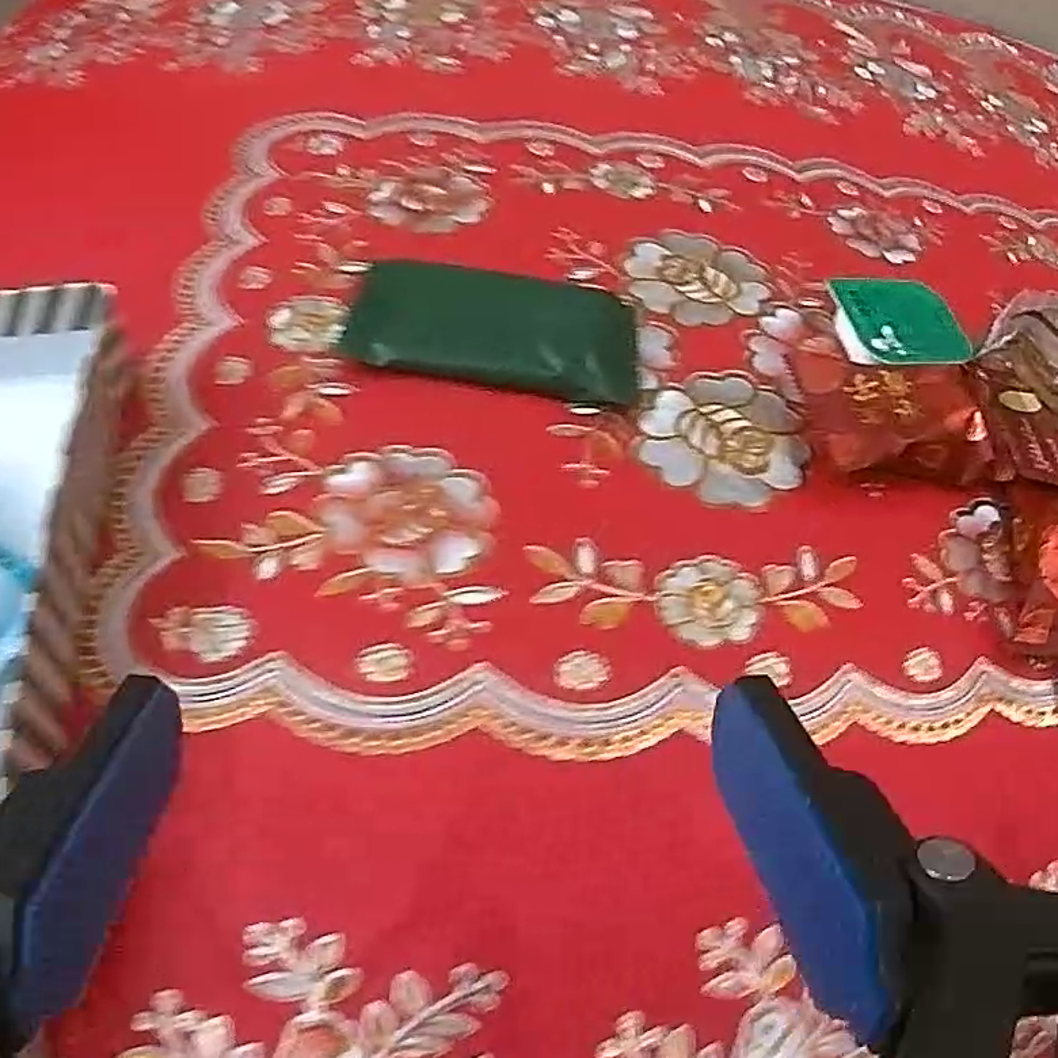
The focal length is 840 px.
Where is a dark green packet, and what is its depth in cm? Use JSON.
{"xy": [555, 338], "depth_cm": 26.1}
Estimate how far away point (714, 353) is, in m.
0.277
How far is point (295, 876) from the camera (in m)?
0.173
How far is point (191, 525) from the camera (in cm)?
22.7
